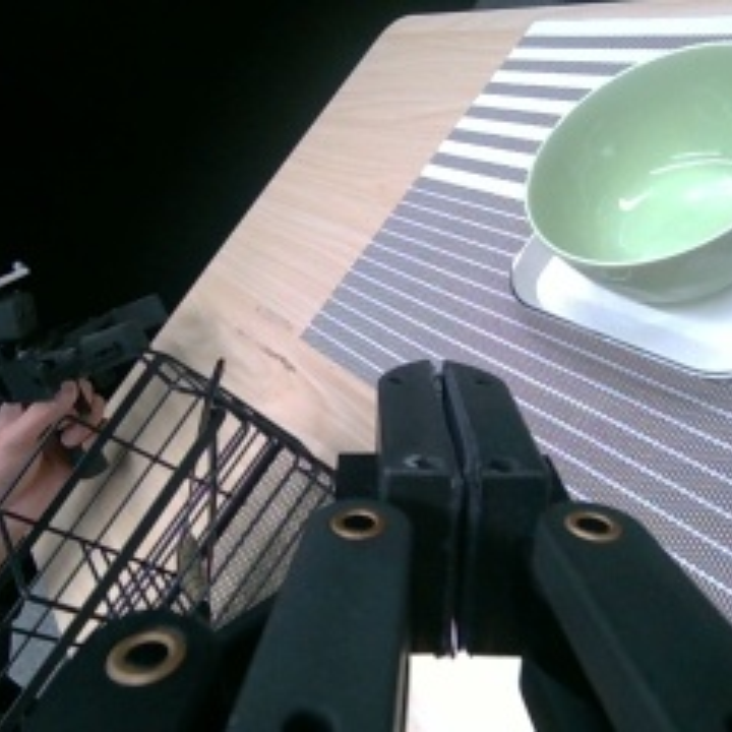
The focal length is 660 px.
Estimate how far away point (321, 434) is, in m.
0.426
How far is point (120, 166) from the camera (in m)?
1.121
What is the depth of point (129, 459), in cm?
54.6
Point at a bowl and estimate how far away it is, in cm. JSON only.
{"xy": [672, 166], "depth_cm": 33.2}
